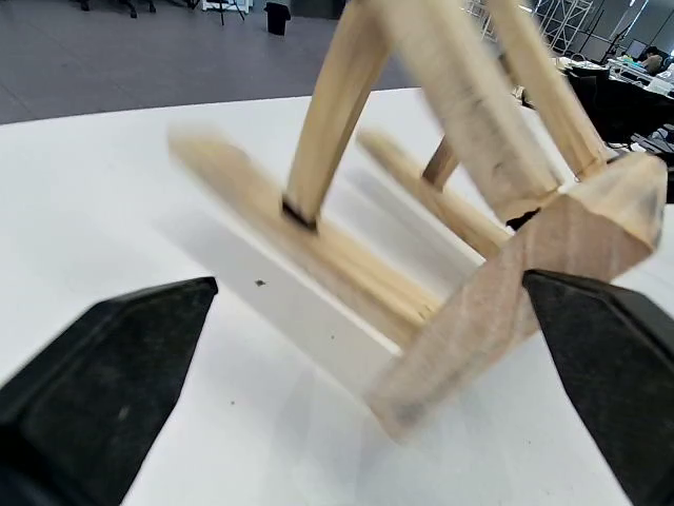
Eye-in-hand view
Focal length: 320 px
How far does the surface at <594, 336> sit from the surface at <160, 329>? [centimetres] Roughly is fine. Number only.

10

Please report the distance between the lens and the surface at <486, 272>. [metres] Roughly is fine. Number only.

0.11

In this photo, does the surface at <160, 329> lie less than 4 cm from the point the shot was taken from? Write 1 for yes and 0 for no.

0

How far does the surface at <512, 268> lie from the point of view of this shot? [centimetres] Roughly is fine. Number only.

10

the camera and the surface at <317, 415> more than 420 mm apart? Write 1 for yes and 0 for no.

0

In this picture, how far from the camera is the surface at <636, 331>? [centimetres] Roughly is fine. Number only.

6

